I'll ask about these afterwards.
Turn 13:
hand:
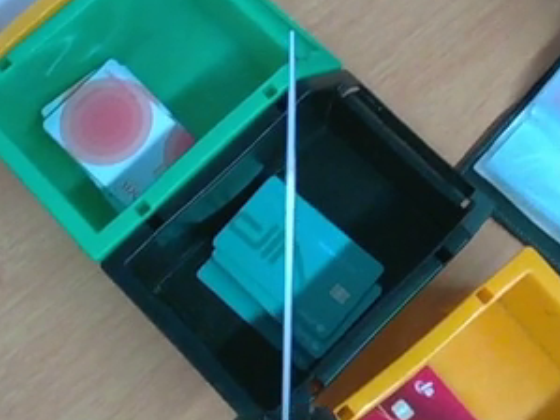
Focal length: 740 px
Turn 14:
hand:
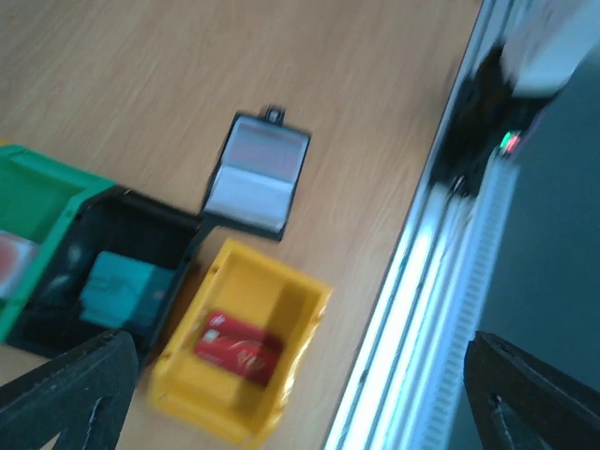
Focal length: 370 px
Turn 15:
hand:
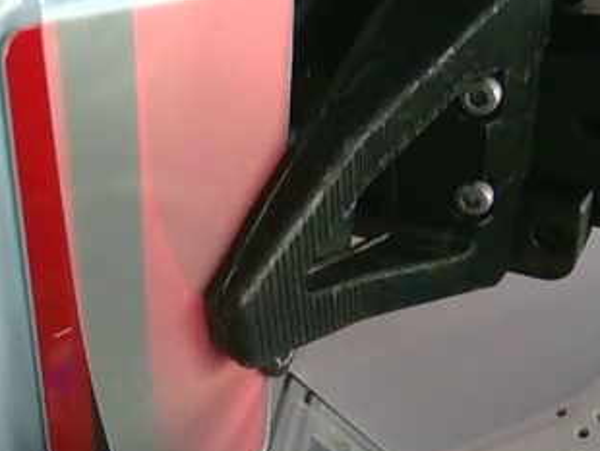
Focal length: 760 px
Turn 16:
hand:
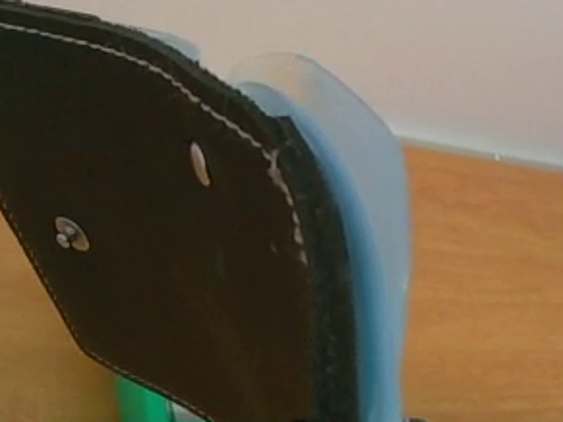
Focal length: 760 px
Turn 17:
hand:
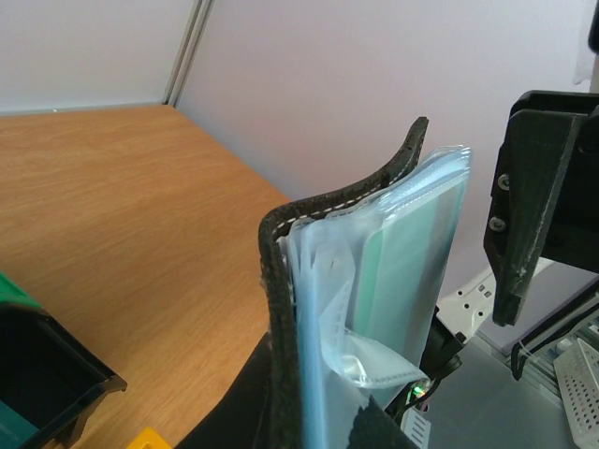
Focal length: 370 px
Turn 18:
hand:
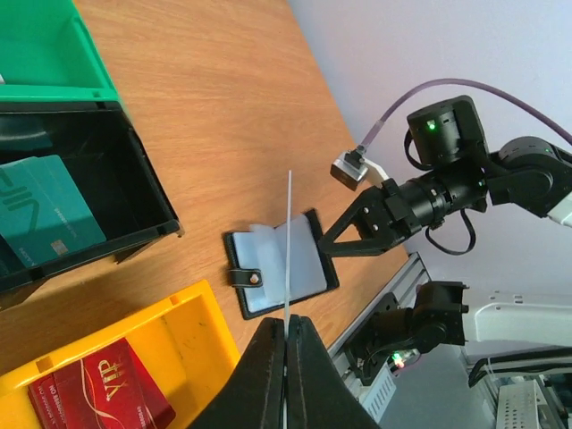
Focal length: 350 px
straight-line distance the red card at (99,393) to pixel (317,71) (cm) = 74.6
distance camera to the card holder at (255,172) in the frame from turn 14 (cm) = 45.9
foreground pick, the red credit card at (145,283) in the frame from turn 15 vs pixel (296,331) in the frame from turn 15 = red credit card at (145,283) in the frame from turn 15
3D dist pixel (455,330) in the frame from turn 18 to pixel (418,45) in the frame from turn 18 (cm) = 56.6
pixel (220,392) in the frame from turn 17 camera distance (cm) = 43.0
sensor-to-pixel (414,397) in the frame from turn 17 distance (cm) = 53.8
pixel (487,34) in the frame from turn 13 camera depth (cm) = 47.4
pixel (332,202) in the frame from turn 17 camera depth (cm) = 8.5
